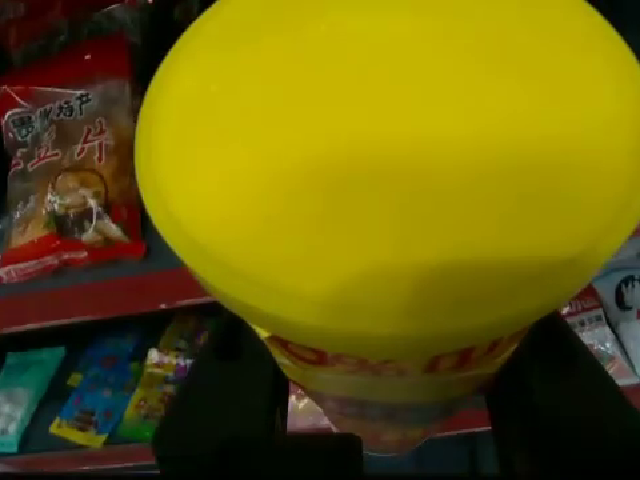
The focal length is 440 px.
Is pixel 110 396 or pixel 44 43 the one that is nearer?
pixel 44 43

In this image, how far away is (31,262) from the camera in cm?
45.5

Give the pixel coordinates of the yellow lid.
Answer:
[400, 174]

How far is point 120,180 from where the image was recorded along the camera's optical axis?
455mm

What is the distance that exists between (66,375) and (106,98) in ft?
2.082

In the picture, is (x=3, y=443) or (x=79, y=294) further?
(x=3, y=443)

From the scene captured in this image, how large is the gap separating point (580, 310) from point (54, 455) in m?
0.920

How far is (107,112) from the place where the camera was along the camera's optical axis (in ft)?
1.556

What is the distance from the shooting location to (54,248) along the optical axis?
0.444 meters

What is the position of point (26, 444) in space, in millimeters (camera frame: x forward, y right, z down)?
(810, -528, 370)

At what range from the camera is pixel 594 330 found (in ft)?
2.113

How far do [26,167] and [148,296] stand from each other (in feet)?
0.652

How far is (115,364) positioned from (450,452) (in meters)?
0.730

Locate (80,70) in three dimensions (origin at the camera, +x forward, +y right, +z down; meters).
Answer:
(0.498, -0.262, -0.187)

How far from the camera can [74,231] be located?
435 mm

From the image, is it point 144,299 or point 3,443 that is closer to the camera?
point 144,299

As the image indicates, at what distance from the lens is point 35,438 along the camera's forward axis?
31.99 inches

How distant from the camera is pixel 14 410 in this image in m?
0.845
